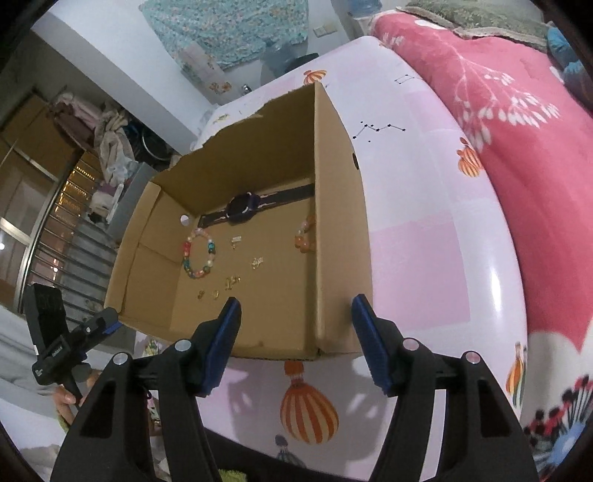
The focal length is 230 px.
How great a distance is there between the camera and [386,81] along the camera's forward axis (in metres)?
0.276

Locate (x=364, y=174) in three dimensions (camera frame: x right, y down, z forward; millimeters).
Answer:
(79, -79, 238)

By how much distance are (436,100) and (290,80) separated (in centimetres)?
38.6

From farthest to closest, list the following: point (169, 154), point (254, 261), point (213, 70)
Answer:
1. point (169, 154)
2. point (213, 70)
3. point (254, 261)

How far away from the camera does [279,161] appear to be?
0.856 ft

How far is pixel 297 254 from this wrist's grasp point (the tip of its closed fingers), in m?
0.112

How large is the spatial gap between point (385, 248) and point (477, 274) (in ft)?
0.283

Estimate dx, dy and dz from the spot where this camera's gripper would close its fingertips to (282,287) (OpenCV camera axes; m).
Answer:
(-0.013, 0.008, 0.102)

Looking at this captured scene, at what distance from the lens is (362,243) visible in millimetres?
175

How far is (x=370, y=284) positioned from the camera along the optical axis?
0.177 metres

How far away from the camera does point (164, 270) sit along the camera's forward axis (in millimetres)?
299

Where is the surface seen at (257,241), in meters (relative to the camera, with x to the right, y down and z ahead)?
(-0.044, -0.004, 0.274)

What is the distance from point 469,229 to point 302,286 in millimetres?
163

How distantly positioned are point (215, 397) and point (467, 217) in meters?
0.324

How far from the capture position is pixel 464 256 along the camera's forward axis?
0.143 metres

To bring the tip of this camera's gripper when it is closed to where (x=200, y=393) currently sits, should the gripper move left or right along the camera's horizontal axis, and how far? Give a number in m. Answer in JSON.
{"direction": "left", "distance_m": 0.033}

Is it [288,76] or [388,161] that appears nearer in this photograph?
[388,161]

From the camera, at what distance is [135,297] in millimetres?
250

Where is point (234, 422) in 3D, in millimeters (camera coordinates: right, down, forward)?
(-68, 201, 193)

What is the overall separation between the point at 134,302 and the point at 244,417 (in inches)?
8.04

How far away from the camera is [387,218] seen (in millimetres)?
202

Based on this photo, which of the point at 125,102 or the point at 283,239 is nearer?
the point at 283,239

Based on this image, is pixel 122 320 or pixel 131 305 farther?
pixel 131 305

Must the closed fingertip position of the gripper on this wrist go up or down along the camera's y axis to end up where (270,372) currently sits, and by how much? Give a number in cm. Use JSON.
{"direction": "down", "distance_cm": 9.2}

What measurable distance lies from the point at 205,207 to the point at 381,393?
0.341m

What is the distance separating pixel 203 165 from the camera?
10.83 inches

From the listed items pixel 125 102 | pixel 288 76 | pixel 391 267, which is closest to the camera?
pixel 391 267
